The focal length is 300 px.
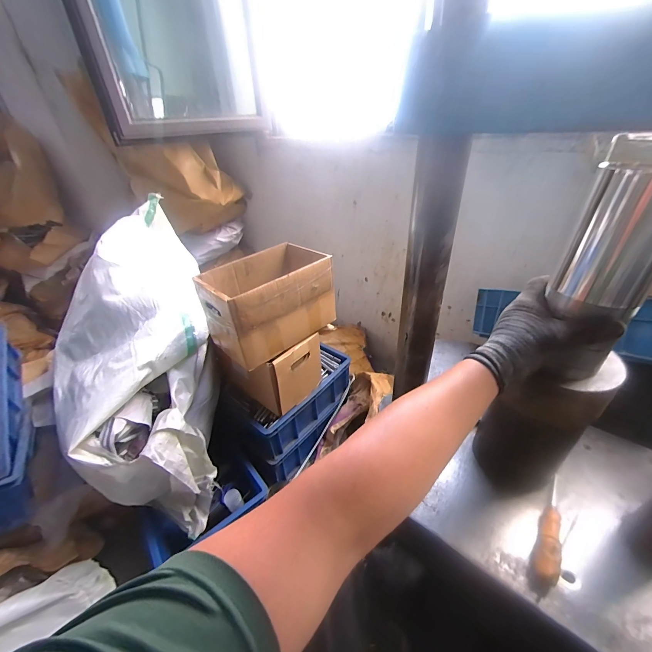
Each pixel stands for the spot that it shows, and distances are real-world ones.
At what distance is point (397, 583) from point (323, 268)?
0.756 metres

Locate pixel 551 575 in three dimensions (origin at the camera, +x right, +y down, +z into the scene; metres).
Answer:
(0.303, 0.335, 0.405)

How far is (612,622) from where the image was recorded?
386 millimetres

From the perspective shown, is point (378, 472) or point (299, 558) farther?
point (378, 472)

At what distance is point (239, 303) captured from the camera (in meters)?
0.639

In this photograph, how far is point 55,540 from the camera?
0.752 m

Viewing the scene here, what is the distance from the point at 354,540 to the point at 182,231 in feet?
4.487

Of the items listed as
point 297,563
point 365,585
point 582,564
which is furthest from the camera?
point 365,585

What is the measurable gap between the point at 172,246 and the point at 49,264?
2.750 ft

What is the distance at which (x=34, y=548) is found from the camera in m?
0.715

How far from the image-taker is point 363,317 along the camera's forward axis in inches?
54.64

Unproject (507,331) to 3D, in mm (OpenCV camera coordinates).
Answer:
(229, 7, 381)

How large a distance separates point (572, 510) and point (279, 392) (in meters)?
0.624

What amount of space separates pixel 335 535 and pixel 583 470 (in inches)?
21.72

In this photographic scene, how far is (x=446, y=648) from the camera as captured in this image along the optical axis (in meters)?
0.615

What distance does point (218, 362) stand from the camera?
100.6 centimetres

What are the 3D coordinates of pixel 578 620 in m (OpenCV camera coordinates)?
(0.324, 0.378, 0.387)

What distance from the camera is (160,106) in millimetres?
2008

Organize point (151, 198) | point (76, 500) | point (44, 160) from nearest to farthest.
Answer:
point (76, 500), point (151, 198), point (44, 160)

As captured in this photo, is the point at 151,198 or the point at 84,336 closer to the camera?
the point at 84,336

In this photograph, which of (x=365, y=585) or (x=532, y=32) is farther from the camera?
(x=365, y=585)

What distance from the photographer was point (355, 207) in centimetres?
115.3

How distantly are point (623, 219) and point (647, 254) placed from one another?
0.144ft
